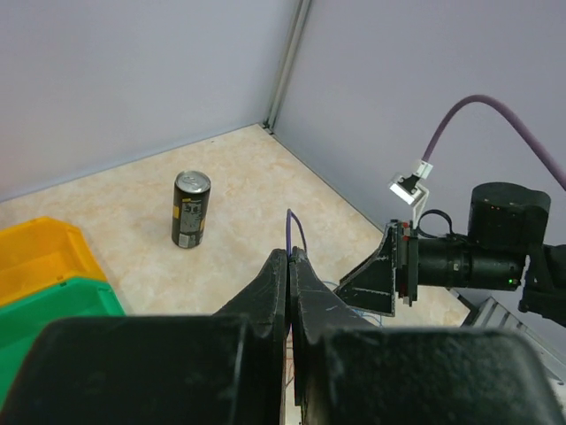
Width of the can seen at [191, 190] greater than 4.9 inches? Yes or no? No.
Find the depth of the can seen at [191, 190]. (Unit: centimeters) It's about 53.8 centimeters away.
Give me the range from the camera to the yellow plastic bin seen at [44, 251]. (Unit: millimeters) The camera is 544 millimeters from the yellow plastic bin seen at [44, 251].
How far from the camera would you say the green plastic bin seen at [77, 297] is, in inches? It's about 19.0 inches away.
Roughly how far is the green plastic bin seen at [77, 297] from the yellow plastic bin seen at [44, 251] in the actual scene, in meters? Around 0.124 meters, point to point.
